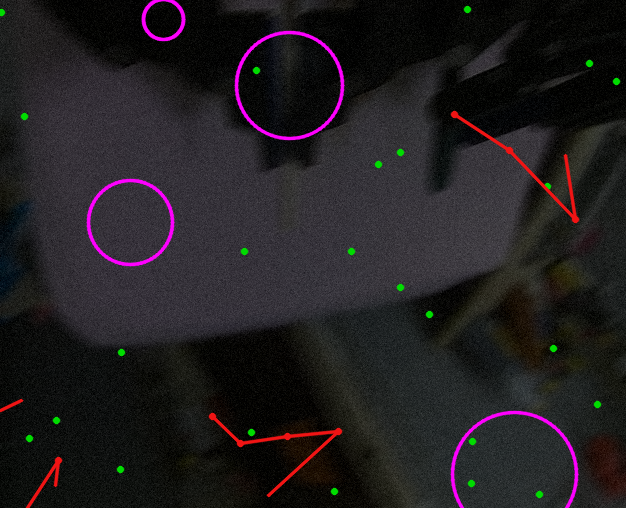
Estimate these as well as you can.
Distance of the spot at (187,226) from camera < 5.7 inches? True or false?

False.

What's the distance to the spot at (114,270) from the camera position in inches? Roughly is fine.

Approximately 8 inches.

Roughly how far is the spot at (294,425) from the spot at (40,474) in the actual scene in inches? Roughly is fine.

Approximately 38 inches.

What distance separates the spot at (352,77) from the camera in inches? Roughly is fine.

Approximately 3 inches.

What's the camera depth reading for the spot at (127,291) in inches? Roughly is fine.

Approximately 9 inches.

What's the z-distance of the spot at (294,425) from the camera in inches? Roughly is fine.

Approximately 51 inches.

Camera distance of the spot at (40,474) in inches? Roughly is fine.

Approximately 21 inches.

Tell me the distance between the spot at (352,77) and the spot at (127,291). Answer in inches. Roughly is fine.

Approximately 9 inches.

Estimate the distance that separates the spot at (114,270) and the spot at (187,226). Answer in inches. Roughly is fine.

Approximately 2 inches.

